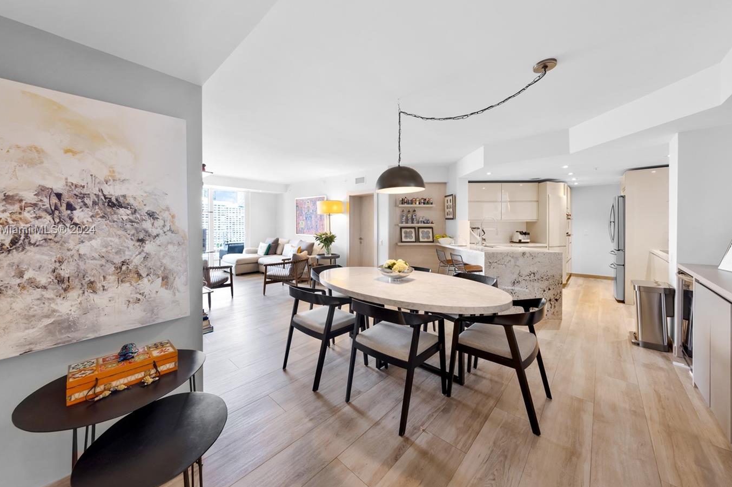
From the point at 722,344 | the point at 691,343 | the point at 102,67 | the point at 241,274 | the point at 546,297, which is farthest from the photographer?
the point at 241,274

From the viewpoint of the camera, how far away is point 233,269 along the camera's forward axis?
677 centimetres

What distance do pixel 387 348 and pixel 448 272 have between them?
3.16 m

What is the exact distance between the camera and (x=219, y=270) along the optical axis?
508 centimetres

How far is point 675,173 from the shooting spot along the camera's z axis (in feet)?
8.95

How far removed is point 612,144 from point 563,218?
3.11 m

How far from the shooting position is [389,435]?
180cm

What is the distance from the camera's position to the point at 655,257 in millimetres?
4196

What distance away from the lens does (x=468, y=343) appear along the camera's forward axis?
204 centimetres

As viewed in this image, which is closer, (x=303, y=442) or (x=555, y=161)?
(x=303, y=442)

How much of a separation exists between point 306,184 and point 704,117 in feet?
22.5

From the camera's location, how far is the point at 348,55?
1.84 metres

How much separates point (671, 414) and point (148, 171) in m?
3.66

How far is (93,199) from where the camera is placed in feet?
4.29

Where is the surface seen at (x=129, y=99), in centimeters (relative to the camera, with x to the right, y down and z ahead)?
(-130, -79, 143)

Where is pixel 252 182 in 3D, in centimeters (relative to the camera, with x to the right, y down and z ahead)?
(-307, -165, 722)

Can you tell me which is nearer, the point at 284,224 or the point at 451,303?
the point at 451,303

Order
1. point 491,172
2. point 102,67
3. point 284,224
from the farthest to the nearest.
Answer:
point 284,224 → point 491,172 → point 102,67

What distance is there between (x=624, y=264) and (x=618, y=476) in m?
4.13

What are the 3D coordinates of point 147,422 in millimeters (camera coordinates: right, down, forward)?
(-943, 757, 1188)

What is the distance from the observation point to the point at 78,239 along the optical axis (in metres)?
1.28

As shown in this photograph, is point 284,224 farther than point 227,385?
Yes

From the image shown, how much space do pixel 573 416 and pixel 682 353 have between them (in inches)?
71.1
